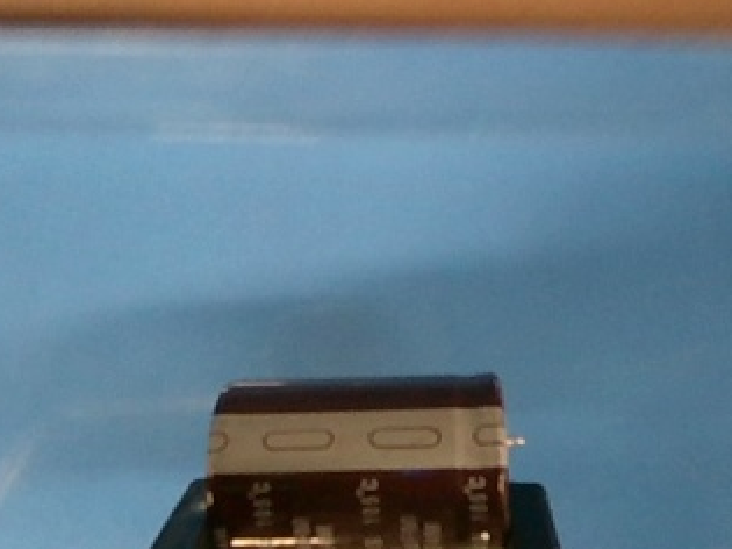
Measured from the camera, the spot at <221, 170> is 18.6 cm away.
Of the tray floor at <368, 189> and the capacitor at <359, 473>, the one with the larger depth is the tray floor.
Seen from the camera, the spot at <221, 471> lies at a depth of 14.7 cm.
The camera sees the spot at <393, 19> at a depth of 17.2 cm.
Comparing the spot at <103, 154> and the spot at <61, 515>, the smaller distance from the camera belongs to the spot at <103, 154>.
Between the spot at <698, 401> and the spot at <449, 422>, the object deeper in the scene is the spot at <698, 401>.
